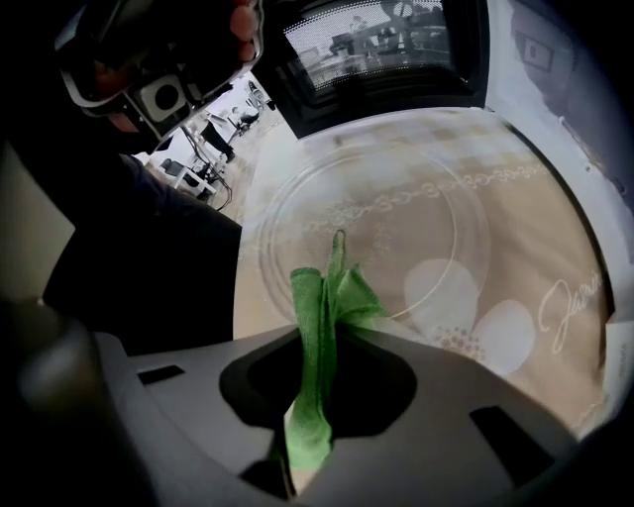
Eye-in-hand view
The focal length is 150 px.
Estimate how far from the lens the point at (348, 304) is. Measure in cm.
10.9 cm
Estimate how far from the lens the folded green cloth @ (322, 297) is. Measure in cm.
10.1 cm
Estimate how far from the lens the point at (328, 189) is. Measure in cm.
18.4 cm
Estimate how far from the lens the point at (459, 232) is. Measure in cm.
10.1 cm
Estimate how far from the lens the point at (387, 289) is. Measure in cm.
11.3 cm
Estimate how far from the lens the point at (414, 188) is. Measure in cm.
13.4 cm
